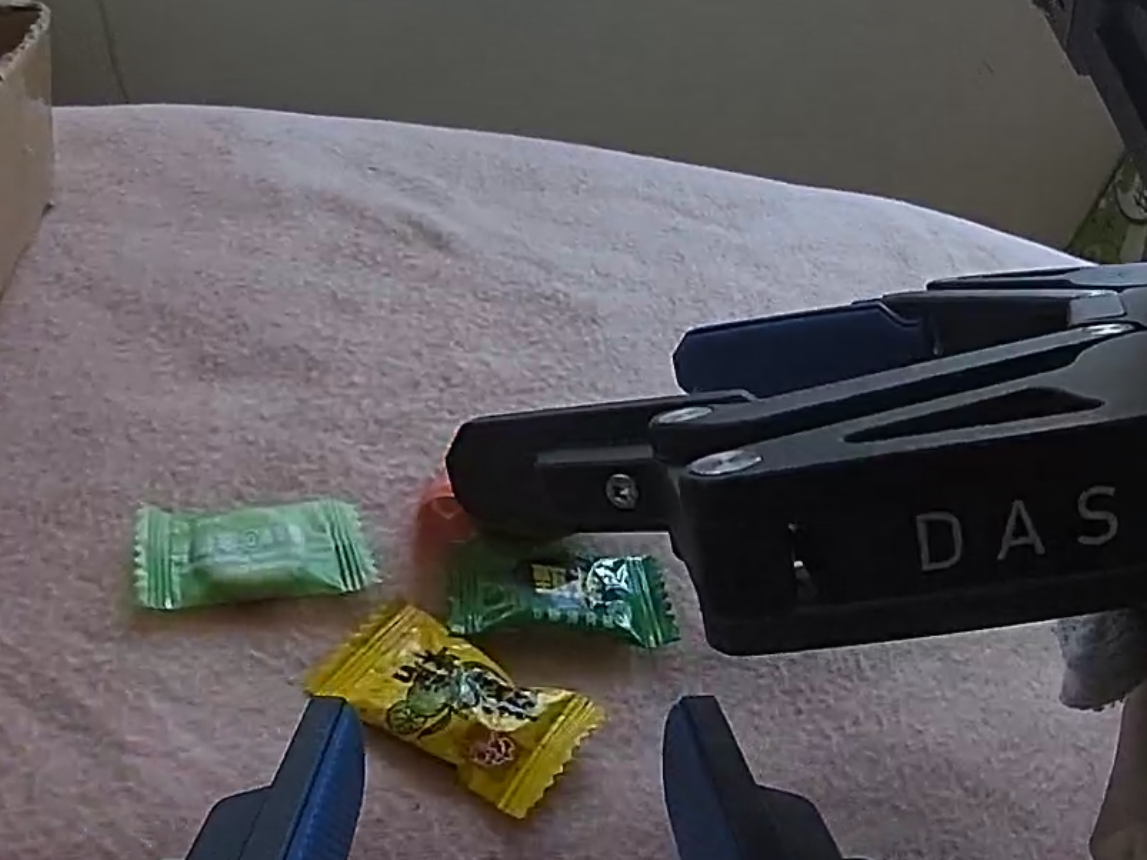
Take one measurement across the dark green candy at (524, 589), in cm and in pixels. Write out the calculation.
Physical size: about 4.6 cm
Edges: (444, 584), (668, 600)
Apparent size = sqrt((668 - 444)^2 + (600 - 584)^2) = 225 px
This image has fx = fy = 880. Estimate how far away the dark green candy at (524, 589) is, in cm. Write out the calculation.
Distance = focal length * physical size / apparent size = 880 * 4.6 / 225 = 18.0 cm
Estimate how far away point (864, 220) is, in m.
0.341
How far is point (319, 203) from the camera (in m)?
0.253
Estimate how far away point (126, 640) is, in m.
0.149
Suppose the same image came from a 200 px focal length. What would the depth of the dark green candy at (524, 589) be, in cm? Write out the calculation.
Distance = focal length * physical size / apparent size = 200 * 4.6 / 225 = 4.1 cm
